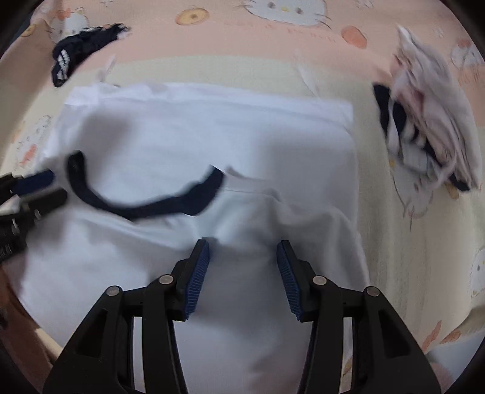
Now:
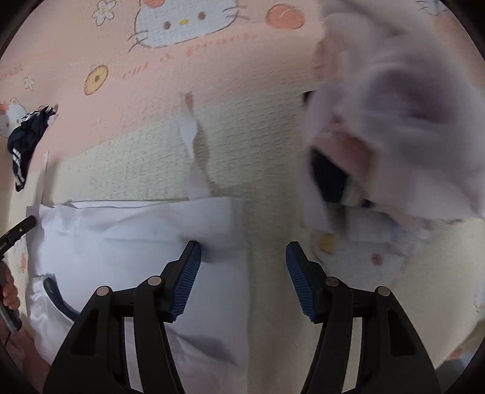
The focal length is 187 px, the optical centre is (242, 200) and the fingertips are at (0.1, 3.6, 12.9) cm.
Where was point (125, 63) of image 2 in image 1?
[229, 15]
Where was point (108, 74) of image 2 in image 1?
[208, 16]
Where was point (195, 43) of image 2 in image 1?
[291, 26]
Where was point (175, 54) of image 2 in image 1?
[277, 27]
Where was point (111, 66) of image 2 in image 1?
[212, 12]
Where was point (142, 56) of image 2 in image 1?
[245, 16]
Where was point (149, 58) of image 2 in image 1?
[252, 20]
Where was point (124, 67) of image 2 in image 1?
[227, 17]
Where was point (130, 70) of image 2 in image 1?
[233, 22]
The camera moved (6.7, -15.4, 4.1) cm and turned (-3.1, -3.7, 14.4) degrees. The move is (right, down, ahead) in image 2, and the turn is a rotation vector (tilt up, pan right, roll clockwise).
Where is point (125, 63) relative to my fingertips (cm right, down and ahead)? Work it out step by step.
Same point in image 1: (229, 15)
Lens distortion: too large to triangulate
Depth ~ 13.6 cm
Right of the camera ~ -13.2 cm
Down from the camera ~ -15.6 cm
Offset = (right, down, depth) - fingertips = (-13.2, -15.6, 13.6) - (0.1, 3.6, 12.9) = (-13.3, -19.2, 0.7) cm
Between the fingers? no
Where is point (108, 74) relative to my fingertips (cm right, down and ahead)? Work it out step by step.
Same point in image 1: (208, 16)
Lens distortion: too large to triangulate
Depth ~ 13.8 cm
Right of the camera ~ -15.9 cm
Down from the camera ~ -15.0 cm
Offset = (right, down, depth) - fingertips = (-15.9, -15.0, 13.8) - (0.1, 3.6, 12.9) = (-16.0, -18.6, 0.9) cm
Between the fingers? no
